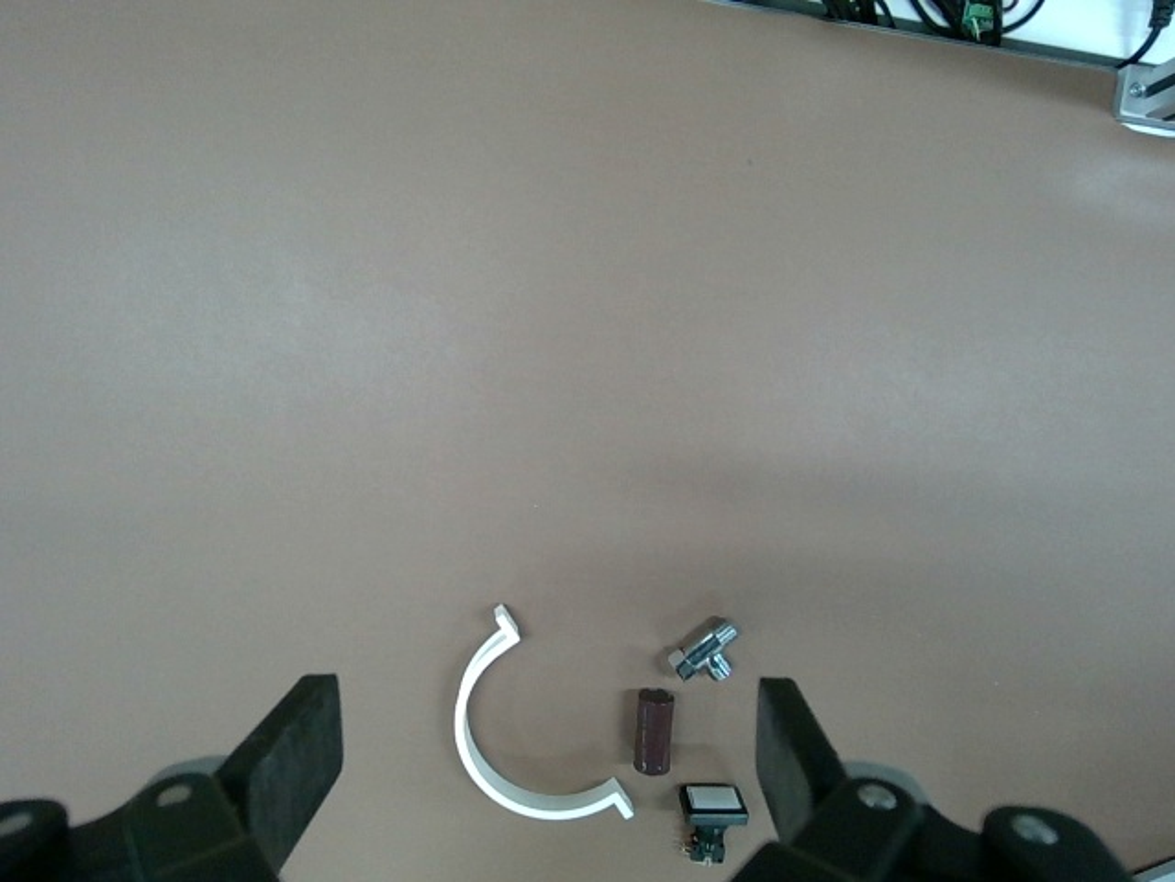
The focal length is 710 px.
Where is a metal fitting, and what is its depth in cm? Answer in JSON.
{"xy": [700, 653], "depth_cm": 56.5}
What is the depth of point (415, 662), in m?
0.563
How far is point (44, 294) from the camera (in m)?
0.517
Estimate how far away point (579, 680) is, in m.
0.576
